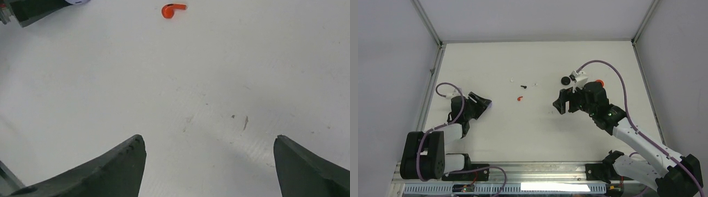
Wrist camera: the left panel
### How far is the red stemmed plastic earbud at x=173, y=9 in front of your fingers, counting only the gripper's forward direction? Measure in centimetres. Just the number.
24.3

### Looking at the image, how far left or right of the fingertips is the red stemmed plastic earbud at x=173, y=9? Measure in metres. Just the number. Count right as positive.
-0.051

